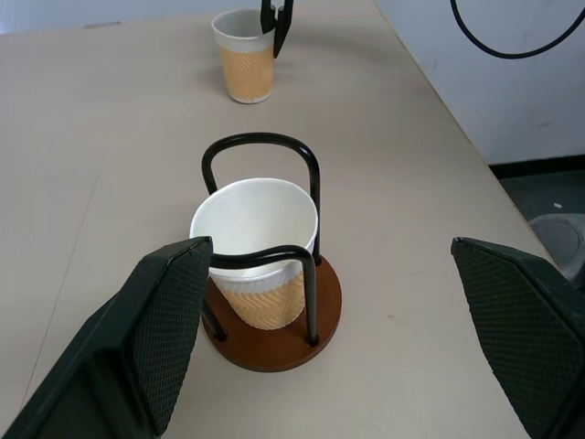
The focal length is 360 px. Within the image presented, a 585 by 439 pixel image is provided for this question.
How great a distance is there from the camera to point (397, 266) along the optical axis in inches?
11.03

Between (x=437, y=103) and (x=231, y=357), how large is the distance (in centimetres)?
35.1

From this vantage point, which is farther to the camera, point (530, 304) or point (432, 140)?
point (432, 140)

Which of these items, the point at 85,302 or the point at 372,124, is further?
the point at 372,124

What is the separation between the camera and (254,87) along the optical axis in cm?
40.9

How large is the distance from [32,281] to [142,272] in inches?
11.17

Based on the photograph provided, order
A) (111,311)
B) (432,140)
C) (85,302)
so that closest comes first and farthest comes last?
1. (111,311)
2. (85,302)
3. (432,140)

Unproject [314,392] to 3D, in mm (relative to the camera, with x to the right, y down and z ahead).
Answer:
(14, 112, 233)

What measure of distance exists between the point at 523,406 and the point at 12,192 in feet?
1.43

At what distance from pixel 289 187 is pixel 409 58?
1.200 feet

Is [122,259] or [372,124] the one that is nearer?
[122,259]

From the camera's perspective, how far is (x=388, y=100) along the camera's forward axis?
41.9 centimetres

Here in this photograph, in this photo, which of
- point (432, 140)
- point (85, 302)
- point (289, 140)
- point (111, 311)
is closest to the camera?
point (111, 311)

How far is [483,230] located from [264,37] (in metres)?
0.28

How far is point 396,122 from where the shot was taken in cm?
39.3

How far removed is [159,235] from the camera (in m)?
0.31

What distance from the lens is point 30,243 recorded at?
12.30 inches

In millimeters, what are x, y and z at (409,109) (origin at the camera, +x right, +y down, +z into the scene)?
(132, -127, 405)

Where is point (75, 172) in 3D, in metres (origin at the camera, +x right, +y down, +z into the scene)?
(-0.224, -0.051, 0.367)

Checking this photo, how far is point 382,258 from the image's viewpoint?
0.934 feet

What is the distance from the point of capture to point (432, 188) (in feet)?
1.08

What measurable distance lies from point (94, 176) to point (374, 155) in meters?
0.28

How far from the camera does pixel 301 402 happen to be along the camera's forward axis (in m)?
0.23
